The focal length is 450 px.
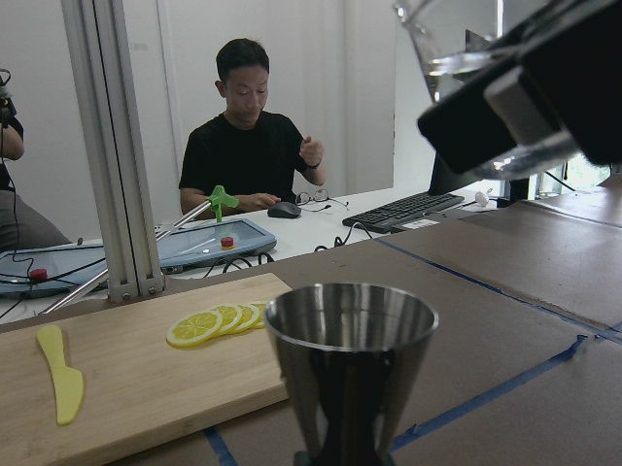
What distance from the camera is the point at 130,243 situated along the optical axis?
567mm

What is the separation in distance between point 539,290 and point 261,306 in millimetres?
356

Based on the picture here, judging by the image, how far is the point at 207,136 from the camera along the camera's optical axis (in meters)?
1.62

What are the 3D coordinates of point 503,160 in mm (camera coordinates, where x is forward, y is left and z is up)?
(126, -53, 21)

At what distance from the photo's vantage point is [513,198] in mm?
1098

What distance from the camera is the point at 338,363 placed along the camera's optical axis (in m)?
0.11

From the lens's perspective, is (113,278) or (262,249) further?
(262,249)

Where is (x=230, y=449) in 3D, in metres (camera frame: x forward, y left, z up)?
(0.339, 0.061, -0.161)

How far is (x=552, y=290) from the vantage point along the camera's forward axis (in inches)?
22.82

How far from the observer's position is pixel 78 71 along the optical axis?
0.50 meters

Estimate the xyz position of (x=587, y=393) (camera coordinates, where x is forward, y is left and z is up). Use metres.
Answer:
(0.385, -0.236, -0.136)

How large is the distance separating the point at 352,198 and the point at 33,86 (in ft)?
5.25

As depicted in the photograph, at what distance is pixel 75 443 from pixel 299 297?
280mm

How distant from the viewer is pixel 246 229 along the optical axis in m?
1.14

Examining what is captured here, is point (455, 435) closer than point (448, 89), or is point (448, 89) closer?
point (448, 89)

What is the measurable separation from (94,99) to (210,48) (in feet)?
6.98

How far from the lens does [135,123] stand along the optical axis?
21.20 inches

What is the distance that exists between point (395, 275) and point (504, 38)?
546 mm

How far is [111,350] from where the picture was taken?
0.44m

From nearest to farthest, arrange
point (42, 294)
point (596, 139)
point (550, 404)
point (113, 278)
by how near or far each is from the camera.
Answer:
point (596, 139) < point (550, 404) < point (113, 278) < point (42, 294)

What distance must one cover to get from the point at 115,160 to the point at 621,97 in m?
0.54

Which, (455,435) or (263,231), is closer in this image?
(455,435)

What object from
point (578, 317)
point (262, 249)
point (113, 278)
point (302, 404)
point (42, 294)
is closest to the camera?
point (302, 404)
